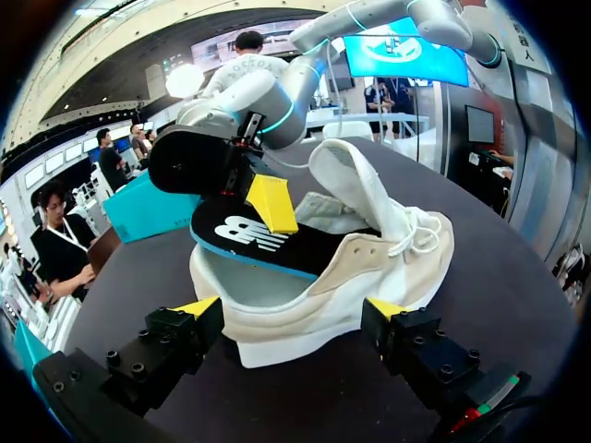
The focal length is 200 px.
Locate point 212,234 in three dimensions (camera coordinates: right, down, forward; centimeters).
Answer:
(-4.9, 0.6, 11.2)

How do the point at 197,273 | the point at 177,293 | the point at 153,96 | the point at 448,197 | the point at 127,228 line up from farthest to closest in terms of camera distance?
the point at 153,96 > the point at 127,228 > the point at 448,197 > the point at 177,293 > the point at 197,273

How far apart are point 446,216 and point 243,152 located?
35.2 cm

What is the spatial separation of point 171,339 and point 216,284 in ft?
0.212

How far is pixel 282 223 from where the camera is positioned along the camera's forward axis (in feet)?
0.394

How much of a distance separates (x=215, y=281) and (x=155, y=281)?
25.4 centimetres

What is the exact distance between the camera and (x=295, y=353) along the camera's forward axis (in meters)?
0.145

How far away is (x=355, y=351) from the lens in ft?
0.494

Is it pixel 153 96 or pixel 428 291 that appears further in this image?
pixel 153 96

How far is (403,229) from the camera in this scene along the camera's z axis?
0.127 metres

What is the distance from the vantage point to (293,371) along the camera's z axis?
0.144 metres

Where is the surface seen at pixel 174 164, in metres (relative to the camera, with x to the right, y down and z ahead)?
(-0.111, -0.057, 0.152)

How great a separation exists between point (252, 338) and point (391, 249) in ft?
0.386

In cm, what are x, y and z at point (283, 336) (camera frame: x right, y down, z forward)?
(-0.8, 8.2, 12.9)

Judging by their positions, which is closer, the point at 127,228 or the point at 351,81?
the point at 127,228

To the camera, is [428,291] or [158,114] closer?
[428,291]

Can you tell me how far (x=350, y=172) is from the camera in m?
0.140

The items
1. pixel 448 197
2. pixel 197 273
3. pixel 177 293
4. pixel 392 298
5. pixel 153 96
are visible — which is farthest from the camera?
pixel 153 96

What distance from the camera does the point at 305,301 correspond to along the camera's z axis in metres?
0.113

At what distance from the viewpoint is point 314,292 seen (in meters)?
0.112

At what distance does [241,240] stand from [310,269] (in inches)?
1.84

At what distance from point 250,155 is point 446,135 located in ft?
6.128

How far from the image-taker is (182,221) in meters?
0.405
